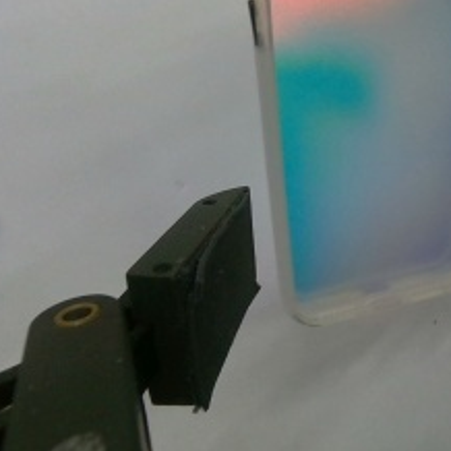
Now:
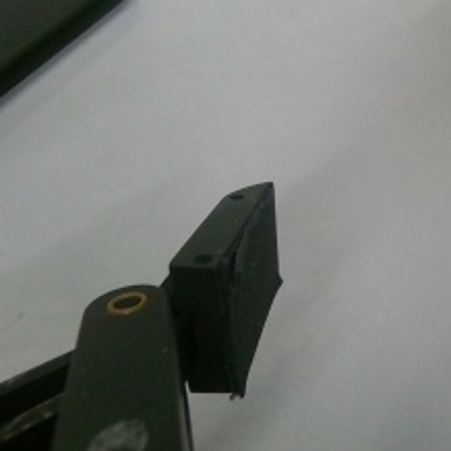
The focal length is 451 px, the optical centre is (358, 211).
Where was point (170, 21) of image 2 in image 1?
[26, 262]
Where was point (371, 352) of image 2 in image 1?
out of view
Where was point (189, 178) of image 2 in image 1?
out of view
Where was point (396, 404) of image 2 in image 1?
out of view
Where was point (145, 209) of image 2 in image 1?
out of view
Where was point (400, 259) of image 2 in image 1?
out of view
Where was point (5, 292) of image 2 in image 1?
out of view
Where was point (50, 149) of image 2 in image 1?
out of view
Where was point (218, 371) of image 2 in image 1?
on the gripper
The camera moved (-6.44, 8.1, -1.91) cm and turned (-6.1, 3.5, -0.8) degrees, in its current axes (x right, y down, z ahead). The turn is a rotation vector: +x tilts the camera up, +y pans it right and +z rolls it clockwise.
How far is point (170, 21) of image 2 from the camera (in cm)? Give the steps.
Match in image 1: (26, 262)
Lens distortion: small
Without the rotation = (26, 262) rotated by (6.1, -3.5, 0.8) degrees = (-17, 210)
Parallax in y = 210 - 21 = 189 px
Pixels from centre = 210 - 211 = -1 px
Depth = (focal length * move down - pixels from centre * move ahead) / parallax = (451 * 8.1 - (-1) * (-1.91)) / 189 = (3653.1 - 1.91) / 189 = 3651.19 / 189 = 19.3 cm
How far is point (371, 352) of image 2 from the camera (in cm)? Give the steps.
Match in image 1: out of view, so can't triangulate
Depth by eye: about 15.8 cm
